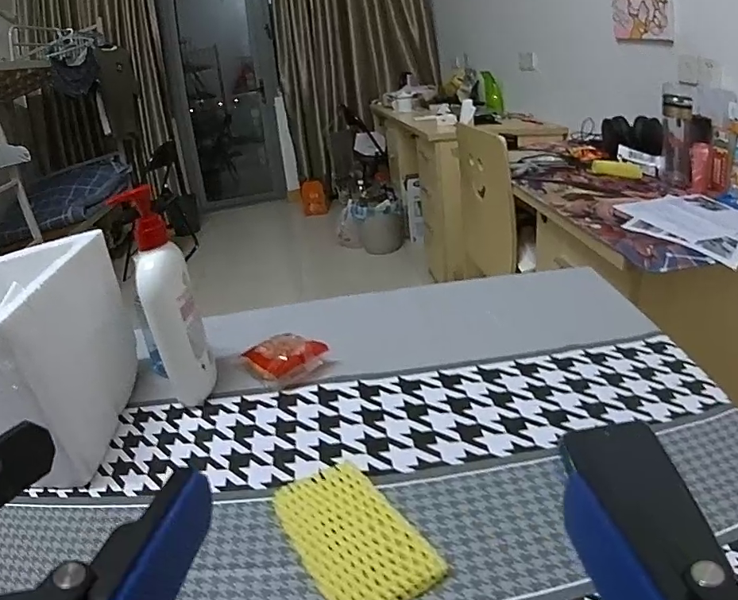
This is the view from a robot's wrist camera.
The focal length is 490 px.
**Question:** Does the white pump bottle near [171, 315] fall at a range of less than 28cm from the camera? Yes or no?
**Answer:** no

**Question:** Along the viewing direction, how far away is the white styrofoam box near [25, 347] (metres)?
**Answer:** ~0.28m

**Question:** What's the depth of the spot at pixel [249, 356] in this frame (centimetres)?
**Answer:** ~46cm

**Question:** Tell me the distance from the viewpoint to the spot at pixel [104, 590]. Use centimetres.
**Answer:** ~7cm

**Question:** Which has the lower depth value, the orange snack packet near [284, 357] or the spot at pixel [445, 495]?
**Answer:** the spot at pixel [445, 495]

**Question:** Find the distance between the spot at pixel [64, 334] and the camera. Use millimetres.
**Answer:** ~336mm

